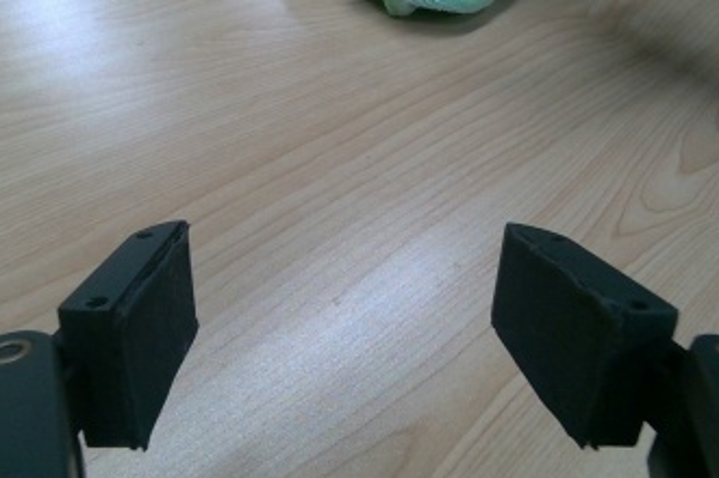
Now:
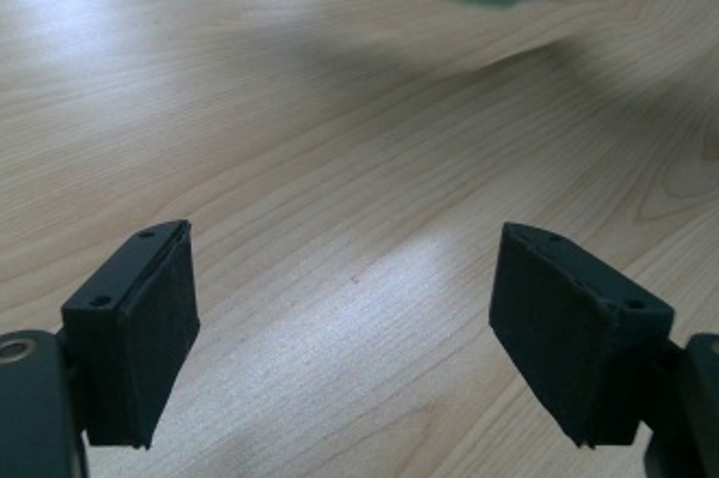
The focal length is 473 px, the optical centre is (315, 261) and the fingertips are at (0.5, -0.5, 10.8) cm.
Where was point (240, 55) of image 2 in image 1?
[224, 75]
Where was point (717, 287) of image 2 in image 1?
[694, 302]
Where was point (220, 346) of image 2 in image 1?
[202, 371]
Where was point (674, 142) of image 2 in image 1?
[651, 156]
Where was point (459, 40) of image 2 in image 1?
[440, 57]
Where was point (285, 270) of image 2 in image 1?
[267, 293]
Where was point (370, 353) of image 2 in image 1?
[351, 375]
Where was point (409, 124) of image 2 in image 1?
[391, 143]
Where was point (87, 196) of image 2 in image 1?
[70, 221]
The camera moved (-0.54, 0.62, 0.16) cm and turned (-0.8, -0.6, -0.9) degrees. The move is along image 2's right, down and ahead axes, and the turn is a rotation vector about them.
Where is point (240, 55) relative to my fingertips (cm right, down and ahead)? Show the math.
Same point in image 1: (224, 75)
Lens distortion: small, but the point shifts too little to triangulate reliably
Depth ≈ 25.9 cm
Right of the camera = (x - centre x) * depth / focal length = (240 - 315) * 25.9 / 473 = -4.1 cm
Down from the camera = (y - centre y) * depth / focal length = (55 - 261) * 25.9 / 473 = -11.3 cm
Offset = (right, down, depth) - fingertips = (-4.1, -11.3, 25.9) - (0.5, -0.5, 10.8) = (-4.6, -10.8, 15.1) cm
Would closing now pinch that exact spot? no
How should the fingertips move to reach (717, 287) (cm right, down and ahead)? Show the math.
Same point in image 1: (694, 302)
Lens distortion: small
Without the rotation = (694, 302) rotated by (0.8, 0.6, 0.9) degrees = (701, 302)
Parallax in x = 701 - 717 = -16 px
Pixels from centre = 701 - 315 = 386 px
Depth = (focal length * move right - pixels from centre * move ahead) / parallax = (473 * (-0.54) - 386 * 0.16) / (-16) = (-255.42 - 61.76) / (-16) = -317.18 / (-16) = 19.8 cm
Right of the camera ≈ 17.1 cm
Down from the camera ≈ 1.1 cm
Offset = (right, down, depth) - fingertips = (17.1, 1.1, 19.8) - (0.5, -0.5, 10.8) = (16.6, 1.6, 9.0) cm
Would closing now pinch that exact spot? no
